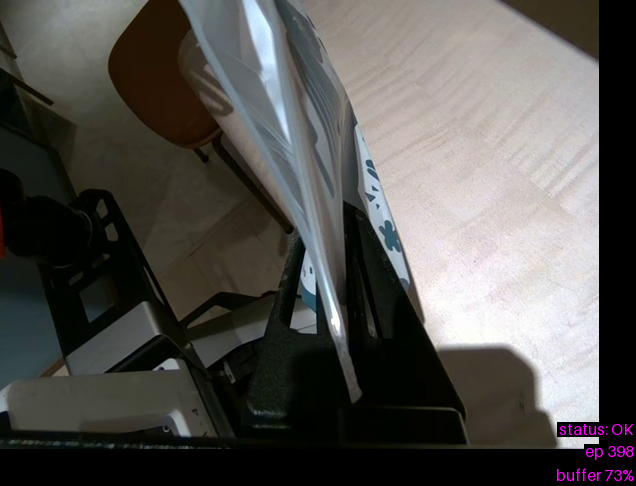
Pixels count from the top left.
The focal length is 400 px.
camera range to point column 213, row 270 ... 121.9 cm
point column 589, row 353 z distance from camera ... 20.1 cm
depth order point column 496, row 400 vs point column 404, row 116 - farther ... point column 404, row 116
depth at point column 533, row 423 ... 20.0 cm
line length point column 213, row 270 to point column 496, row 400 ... 107.6 cm
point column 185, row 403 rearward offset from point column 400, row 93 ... 16.5 cm
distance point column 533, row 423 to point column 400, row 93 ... 21.5 cm
